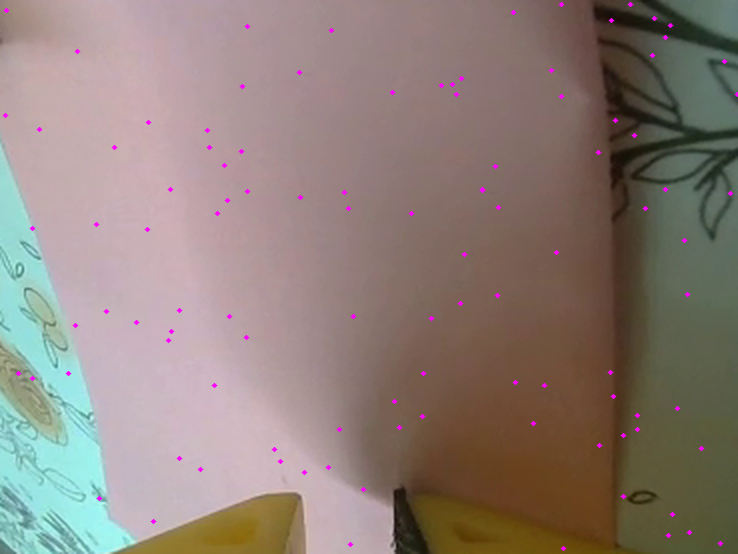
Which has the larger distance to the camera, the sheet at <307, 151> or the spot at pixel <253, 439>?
The spot at pixel <253, 439> is further away.
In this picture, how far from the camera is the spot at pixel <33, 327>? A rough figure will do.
The camera is 15 centimeters from the spot at pixel <33, 327>.
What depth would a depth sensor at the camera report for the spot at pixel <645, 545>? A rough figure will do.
I'd estimate 7 centimeters.
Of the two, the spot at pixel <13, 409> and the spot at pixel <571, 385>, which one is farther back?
That would be the spot at pixel <13, 409>.
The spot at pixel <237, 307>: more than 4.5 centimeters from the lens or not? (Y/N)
Y
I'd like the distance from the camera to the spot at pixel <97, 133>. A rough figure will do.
Around 10 centimeters.
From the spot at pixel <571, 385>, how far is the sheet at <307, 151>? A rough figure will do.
Estimated: 3 centimeters.
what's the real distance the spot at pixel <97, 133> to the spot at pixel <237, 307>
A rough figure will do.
I'd say 3 centimeters.
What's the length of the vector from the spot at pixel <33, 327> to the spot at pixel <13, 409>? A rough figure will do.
roughly 5 centimeters
